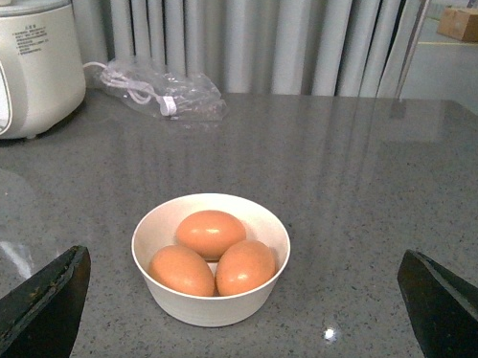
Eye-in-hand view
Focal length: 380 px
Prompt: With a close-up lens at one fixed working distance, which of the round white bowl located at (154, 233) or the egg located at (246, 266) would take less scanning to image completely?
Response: the egg

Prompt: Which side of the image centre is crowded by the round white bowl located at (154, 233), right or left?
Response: left

